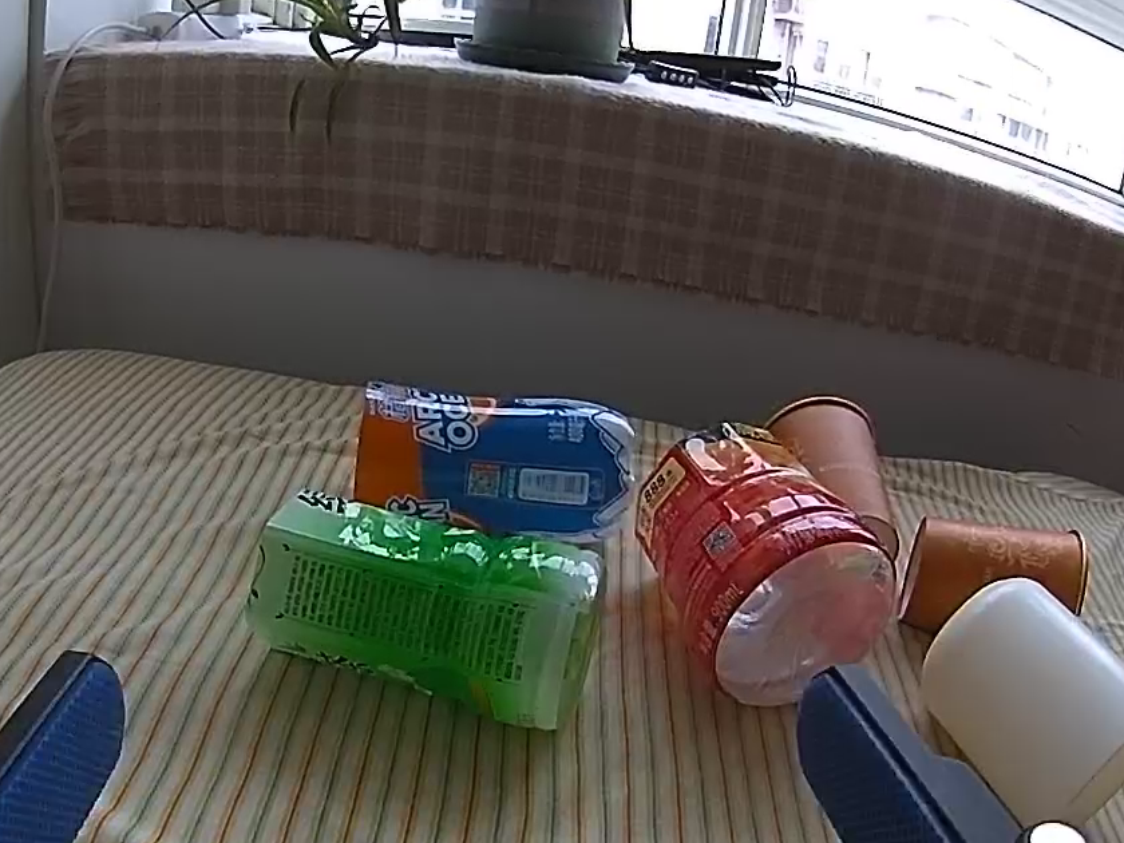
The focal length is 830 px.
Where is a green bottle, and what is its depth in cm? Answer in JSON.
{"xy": [490, 622], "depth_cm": 25.7}
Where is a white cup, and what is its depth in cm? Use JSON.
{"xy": [1040, 707], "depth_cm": 23.1}
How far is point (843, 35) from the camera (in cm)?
114.7
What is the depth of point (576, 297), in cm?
58.1
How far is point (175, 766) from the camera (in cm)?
25.1
